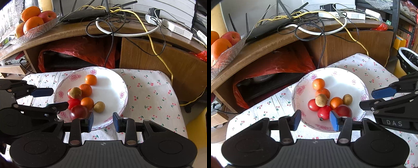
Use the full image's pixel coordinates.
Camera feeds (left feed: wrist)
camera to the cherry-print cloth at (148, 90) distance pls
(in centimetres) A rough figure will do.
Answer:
I'd say 25 cm.
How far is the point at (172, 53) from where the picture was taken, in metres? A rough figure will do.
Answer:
The camera is 0.22 m from the point at (172, 53).
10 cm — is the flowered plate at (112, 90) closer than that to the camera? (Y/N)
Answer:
N
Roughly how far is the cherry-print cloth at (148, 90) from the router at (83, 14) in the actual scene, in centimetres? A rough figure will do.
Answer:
Straight line: 37 cm.
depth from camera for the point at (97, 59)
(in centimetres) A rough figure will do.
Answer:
Roughly 38 cm from the viewpoint.
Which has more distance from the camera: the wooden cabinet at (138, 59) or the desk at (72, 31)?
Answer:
The wooden cabinet is the more distant one.
